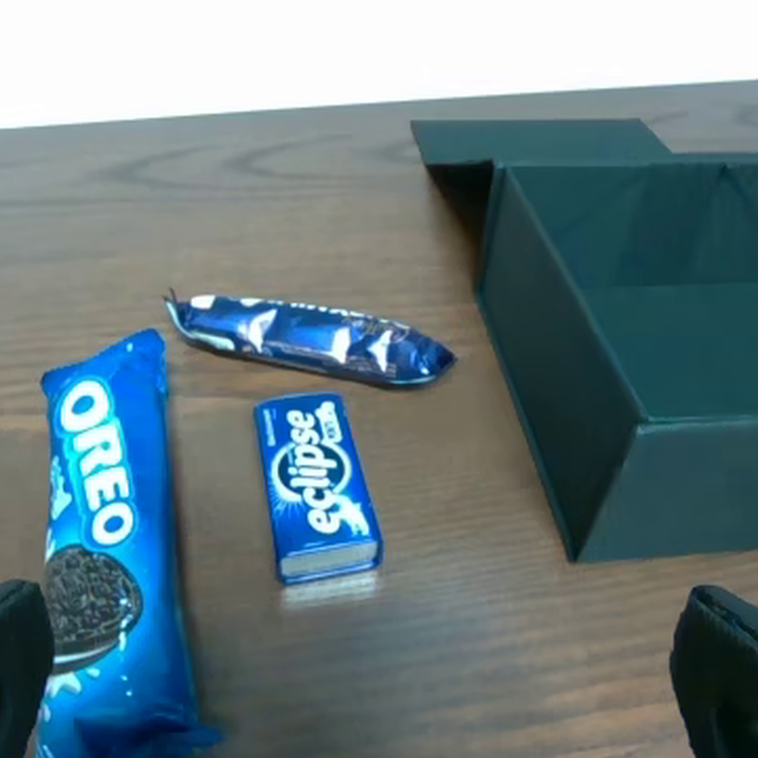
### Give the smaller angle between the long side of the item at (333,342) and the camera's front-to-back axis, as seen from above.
79°

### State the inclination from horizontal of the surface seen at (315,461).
1°

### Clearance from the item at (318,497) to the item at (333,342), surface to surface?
2.8 cm

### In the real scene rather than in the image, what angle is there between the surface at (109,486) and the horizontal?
5°

